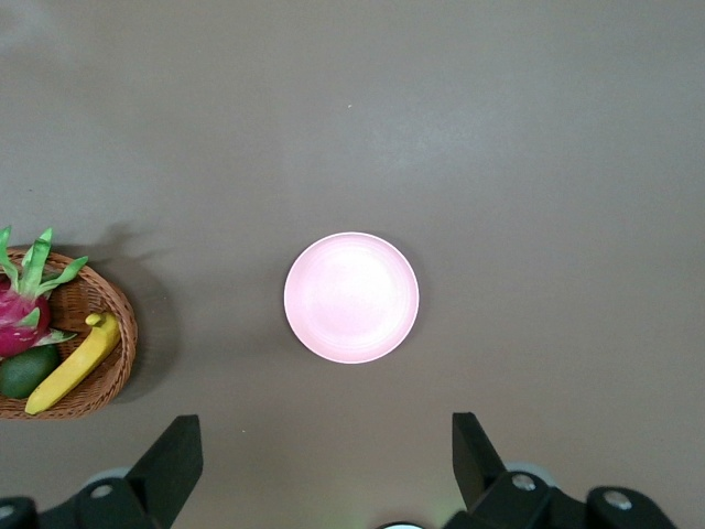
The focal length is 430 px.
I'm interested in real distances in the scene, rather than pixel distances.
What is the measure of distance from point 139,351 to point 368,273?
1.239 ft

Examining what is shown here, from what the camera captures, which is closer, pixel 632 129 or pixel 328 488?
pixel 632 129

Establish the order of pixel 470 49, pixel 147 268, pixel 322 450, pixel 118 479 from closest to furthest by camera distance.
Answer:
1. pixel 118 479
2. pixel 470 49
3. pixel 147 268
4. pixel 322 450

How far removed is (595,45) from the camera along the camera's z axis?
588 millimetres

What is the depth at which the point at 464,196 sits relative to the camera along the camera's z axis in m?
0.622

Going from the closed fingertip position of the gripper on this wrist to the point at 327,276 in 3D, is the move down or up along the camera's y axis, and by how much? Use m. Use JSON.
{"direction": "up", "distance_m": 0.045}

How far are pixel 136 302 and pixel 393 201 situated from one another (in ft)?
1.380

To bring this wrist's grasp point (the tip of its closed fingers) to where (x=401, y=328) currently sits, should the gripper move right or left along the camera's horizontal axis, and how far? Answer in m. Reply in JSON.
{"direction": "right", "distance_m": 0.080}

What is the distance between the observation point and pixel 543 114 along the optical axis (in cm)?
60.3

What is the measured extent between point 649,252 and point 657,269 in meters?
0.029

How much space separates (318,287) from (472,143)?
0.304m

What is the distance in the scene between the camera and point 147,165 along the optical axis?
0.616 meters

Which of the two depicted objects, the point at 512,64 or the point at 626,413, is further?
the point at 626,413

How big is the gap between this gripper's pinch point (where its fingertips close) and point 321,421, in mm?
552

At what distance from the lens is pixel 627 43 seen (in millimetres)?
588

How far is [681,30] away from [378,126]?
1.433 ft

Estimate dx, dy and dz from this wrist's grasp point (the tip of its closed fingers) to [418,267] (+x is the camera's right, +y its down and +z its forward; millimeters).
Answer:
(105, -58, 476)

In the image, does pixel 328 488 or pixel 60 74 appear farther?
pixel 328 488

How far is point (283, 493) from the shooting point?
0.702m

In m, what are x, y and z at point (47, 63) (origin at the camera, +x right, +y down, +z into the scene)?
(-0.431, -0.285, 0.593)

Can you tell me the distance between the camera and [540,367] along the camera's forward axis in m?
0.665

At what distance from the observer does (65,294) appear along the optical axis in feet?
2.030

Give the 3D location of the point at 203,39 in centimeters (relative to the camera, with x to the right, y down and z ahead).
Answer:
(-21.1, -31.6, 58.7)

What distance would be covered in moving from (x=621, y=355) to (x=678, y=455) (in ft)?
0.668

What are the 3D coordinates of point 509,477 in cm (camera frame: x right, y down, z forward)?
(3.9, 5.4, 10.7)

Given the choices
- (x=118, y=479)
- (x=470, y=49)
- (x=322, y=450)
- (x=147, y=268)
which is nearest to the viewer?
(x=118, y=479)

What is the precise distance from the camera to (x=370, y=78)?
59.6 centimetres
